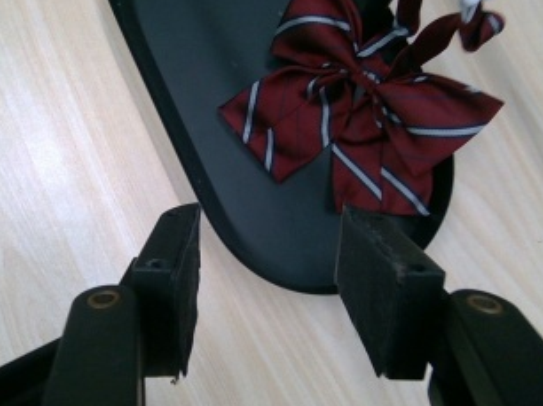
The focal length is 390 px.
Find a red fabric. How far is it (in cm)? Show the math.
Location: (391, 114)
Endpoints: (279, 27), (460, 146)
Size in pixels = √((460 - 279)² + (146 - 27)²) = 217 px
True size ≈ 12.6 cm
Depth = focal length · true size / size in pixels = 390 · 12.6 / 217 = 22.6 cm
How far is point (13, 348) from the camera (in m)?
0.241
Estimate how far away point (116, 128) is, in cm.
25.6
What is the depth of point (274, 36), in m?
0.244
